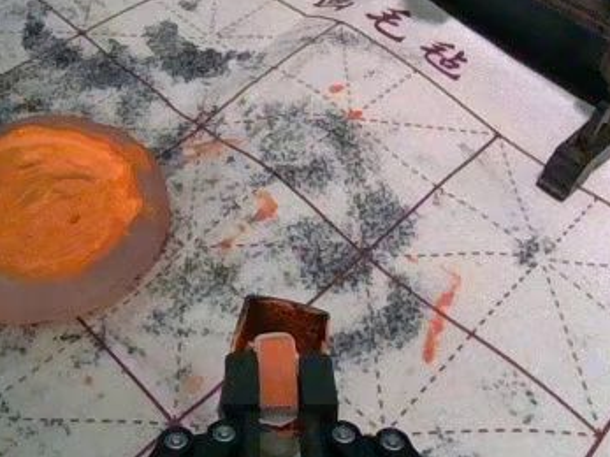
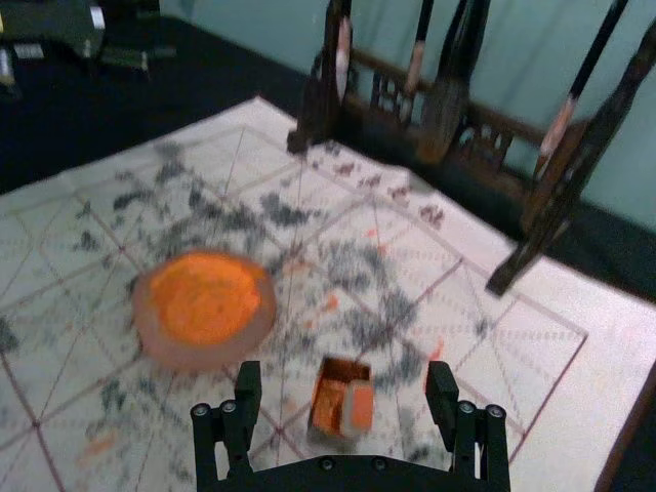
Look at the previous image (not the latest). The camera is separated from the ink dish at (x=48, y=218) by 10.5 inches.
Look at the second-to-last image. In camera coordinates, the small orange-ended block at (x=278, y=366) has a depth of 6.3 inches.
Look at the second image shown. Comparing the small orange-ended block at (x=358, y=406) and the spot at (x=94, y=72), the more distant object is the spot at (x=94, y=72).
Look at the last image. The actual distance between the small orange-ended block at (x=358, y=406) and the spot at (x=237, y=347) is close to 4.3 inches.
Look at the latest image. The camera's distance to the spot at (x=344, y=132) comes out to 18.3 inches.
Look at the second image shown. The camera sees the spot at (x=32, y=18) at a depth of 12.4 inches.
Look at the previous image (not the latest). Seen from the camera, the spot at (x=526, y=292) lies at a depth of 10.8 inches.
